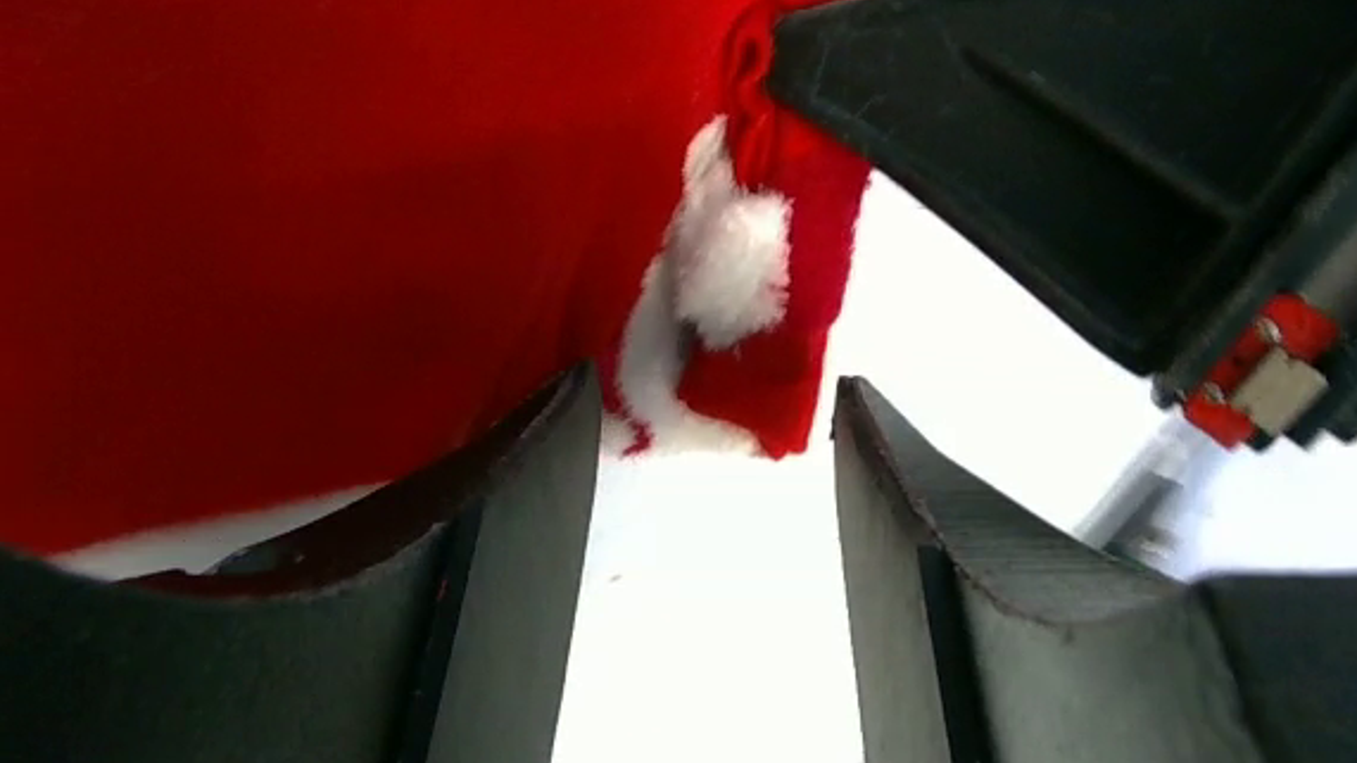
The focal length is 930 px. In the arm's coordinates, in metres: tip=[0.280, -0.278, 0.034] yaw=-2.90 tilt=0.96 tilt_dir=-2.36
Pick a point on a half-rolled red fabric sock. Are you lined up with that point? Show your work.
Half-rolled red fabric sock: pixel (362, 155)
Spot straight below the gripper: (624, 349)
Offset right in the picture ≈ -0.041 m
Offset up in the picture ≈ 0.045 m
Picture right, in the arm's axes = (cos(yaw), sin(yaw)) = (cos(-2.90), sin(-2.90)) = (-0.971, -0.239)
Picture up, in the arm's axes = (-sin(yaw), cos(yaw)) = (0.239, -0.971)
Move = offset right · picture right + offset up · picture up = -0.041 · (-0.971, -0.239) + 0.045 · (0.239, -0.971) = (0.051, -0.034) m
Target = tip + move = (0.280, -0.278) + (0.051, -0.034) = (0.331, -0.312) m
Distance to move = √(0.051² + (-0.034)²) = 0.061 m
Lined up (within 0.02 m)? 0.061 ≥ 0.02, so no
